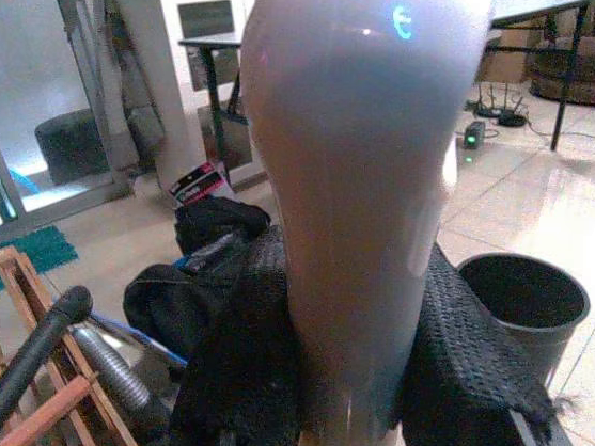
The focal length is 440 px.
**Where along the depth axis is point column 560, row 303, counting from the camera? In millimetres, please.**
844 mm

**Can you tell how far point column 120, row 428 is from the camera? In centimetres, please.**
46.4 cm

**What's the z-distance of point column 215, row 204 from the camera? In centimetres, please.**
111.1 cm

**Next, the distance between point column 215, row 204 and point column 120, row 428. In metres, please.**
0.699 m

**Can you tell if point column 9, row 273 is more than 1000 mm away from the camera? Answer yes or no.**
no

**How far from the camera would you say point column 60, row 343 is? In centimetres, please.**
59.2 cm

